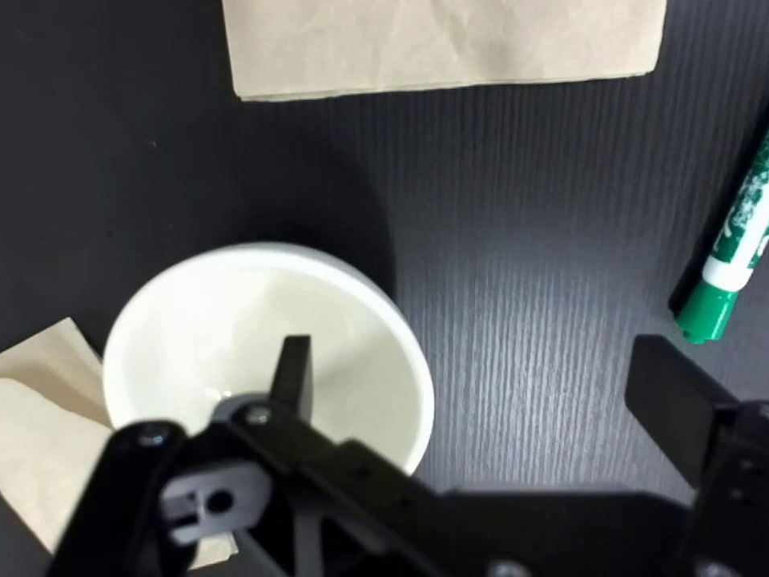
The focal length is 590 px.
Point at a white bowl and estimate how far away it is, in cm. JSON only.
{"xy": [205, 323], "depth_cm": 26.2}
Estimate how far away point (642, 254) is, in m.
0.258
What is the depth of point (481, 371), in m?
0.288
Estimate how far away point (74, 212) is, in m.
0.263
